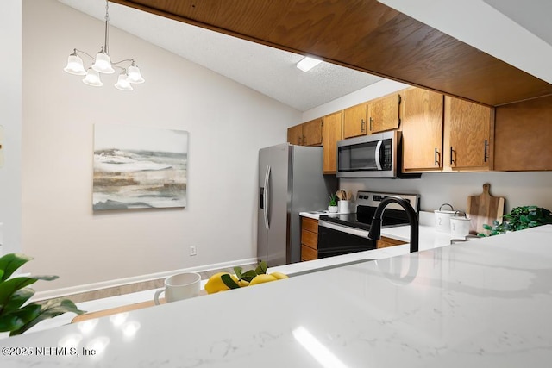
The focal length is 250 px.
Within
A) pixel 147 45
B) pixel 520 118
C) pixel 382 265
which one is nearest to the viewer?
pixel 382 265

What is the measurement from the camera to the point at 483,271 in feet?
2.07

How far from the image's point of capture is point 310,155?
10.5ft

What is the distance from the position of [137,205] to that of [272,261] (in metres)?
1.86

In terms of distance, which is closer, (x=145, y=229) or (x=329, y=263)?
(x=329, y=263)

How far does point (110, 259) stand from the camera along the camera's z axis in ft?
9.82

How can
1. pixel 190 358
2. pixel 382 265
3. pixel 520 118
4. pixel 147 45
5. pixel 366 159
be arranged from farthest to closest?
1. pixel 147 45
2. pixel 366 159
3. pixel 520 118
4. pixel 382 265
5. pixel 190 358

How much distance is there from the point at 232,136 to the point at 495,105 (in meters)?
2.92

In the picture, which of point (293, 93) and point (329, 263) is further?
point (293, 93)

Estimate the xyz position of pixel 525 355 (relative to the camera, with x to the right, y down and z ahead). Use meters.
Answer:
(0.32, 0.22, 0.32)

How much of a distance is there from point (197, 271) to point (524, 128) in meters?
3.60

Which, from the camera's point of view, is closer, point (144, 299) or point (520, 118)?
point (144, 299)

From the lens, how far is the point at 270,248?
339 cm

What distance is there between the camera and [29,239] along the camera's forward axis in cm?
265

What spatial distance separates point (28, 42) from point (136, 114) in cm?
114

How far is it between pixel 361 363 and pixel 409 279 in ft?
1.08

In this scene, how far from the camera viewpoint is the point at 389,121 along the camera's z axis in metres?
2.44

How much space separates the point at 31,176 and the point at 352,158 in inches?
136

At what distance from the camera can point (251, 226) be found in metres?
3.82

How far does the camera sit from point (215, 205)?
358cm

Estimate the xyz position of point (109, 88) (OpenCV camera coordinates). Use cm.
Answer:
(-197, -113, 296)

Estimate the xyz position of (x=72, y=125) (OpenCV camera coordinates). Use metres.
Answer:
(-2.28, -0.66, 2.80)

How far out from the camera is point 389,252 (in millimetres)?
1299
